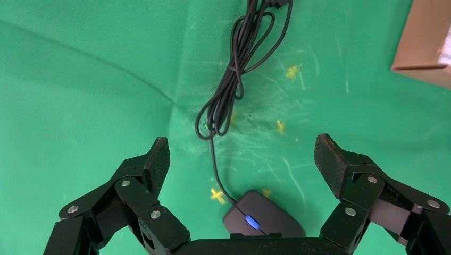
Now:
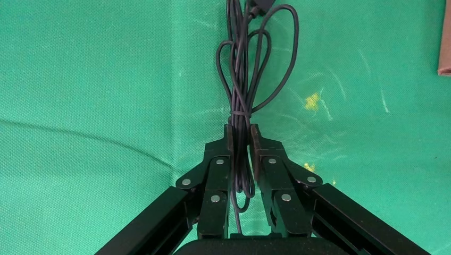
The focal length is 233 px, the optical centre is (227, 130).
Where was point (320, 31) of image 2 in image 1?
[309, 15]
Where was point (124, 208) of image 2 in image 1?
[129, 128]
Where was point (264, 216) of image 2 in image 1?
[238, 155]
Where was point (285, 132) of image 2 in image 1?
[267, 92]
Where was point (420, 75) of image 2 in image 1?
[378, 68]
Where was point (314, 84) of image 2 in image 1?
[296, 58]
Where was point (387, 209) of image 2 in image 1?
hidden
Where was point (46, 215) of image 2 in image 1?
[64, 122]
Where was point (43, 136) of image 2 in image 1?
[72, 55]
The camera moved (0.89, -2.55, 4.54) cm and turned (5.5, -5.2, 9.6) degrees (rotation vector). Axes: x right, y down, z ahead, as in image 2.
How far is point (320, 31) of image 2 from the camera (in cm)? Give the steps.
In image 1: (309, 15)
Lens distortion: small
Without the rotation = (309, 15) rotated by (-5.5, 5.2, -9.6) degrees = (311, 25)
Disparity in x = 311 - 320 = -9 px, too small to triangulate
Depth by eye ≈ 18.3 cm
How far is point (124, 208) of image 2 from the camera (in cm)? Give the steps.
In image 1: (129, 128)
Lens distortion: small
Without the rotation = (129, 128) rotated by (-5.5, 5.2, -9.6) degrees = (155, 164)
Disparity in y = 164 - 208 = -44 px
Pixels from centre = 164 - 130 = 34 px
Depth = (focal length × move down - pixels from centre × move ahead) / disparity = (233 × (-2.55) - 34 × 4.54) / (-44) = (-594.15 - 154.36) / (-44) = -748.51 / (-44) = 17.0 cm
